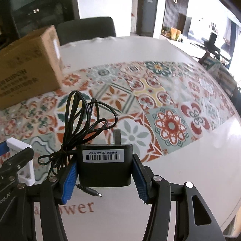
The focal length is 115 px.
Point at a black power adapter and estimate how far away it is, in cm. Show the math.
Position in the image: (105, 166)
Opposite edges: (77, 160), (132, 157)
Size in pixels = sqrt((132 - 77)^2 + (160 - 157)^2) = 55 px
True size ≈ 5.1 cm
Distance from the camera = focal length * true size / size in pixels = 115 * 5.1 / 55 = 10.7 cm
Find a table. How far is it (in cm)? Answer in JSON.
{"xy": [195, 176], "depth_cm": 15.3}
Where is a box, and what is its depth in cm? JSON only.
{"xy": [23, 72], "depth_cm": 18.5}
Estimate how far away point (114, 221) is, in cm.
13.2
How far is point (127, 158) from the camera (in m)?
0.10
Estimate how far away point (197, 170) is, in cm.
15.8
